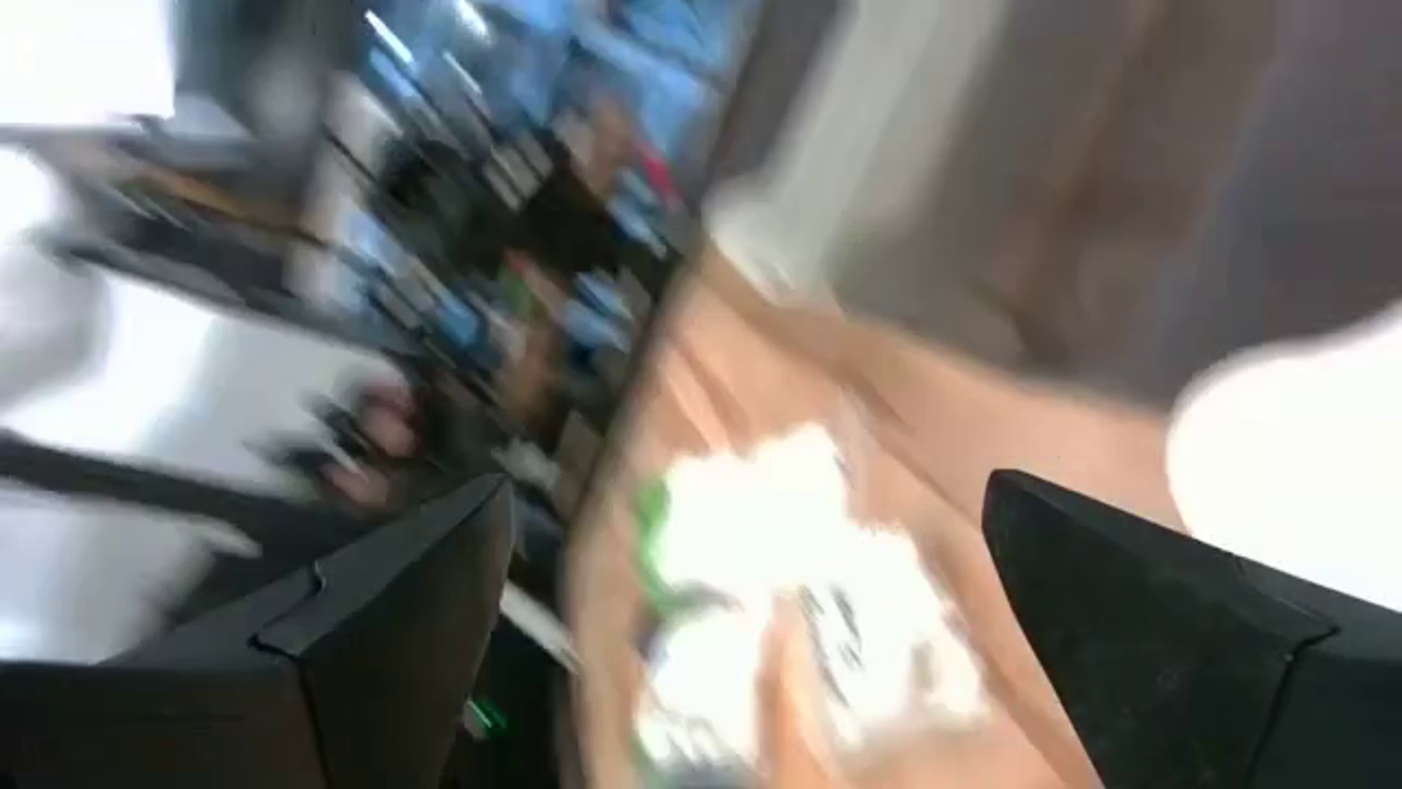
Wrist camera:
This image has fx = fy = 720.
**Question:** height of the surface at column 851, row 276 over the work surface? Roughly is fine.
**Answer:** 5cm

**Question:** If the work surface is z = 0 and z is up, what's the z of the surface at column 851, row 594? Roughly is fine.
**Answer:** 3cm

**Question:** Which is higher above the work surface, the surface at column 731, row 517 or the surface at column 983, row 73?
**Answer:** the surface at column 983, row 73

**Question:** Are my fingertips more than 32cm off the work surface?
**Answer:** no

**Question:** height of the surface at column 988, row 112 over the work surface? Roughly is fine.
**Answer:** 3cm

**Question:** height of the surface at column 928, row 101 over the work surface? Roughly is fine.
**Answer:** 5cm

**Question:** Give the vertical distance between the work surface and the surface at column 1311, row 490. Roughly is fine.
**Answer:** 0cm

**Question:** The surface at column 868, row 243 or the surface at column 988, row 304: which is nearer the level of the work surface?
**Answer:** the surface at column 988, row 304

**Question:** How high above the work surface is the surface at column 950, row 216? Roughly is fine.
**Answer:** 2cm

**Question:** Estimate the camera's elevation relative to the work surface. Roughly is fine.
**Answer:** 20cm

